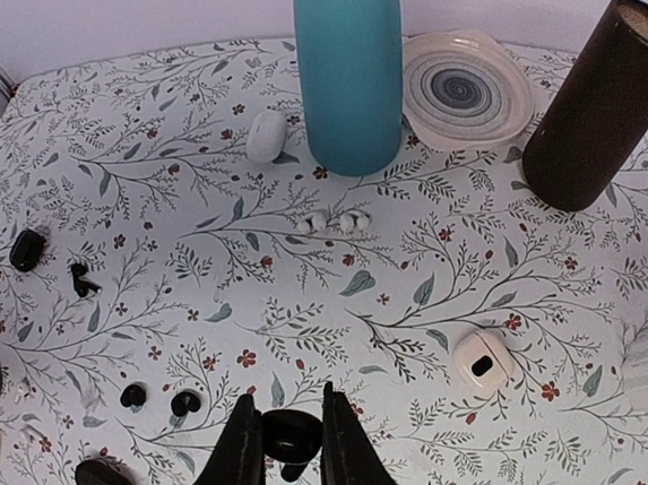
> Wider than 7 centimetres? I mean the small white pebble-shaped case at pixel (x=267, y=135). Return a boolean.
false
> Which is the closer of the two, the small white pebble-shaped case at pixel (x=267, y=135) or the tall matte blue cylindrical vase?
tall matte blue cylindrical vase
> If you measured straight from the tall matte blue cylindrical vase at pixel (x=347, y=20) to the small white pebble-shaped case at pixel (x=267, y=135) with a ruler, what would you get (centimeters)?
19.5
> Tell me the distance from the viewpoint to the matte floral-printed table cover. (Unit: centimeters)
46.6
